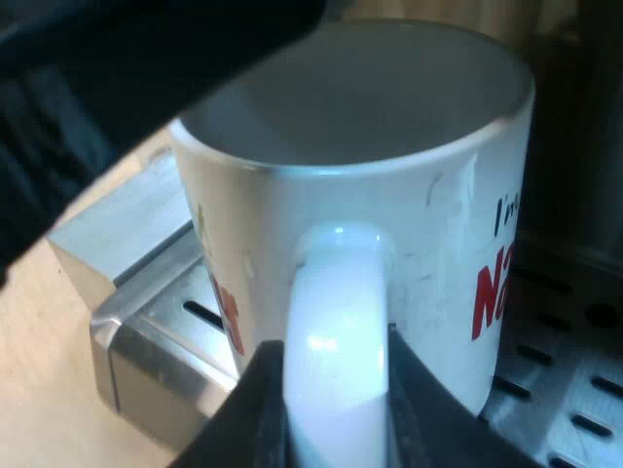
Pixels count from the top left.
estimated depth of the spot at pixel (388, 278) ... 4.8 inches
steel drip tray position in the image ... (574, 390)
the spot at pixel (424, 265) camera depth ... 4.9 inches
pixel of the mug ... (390, 194)
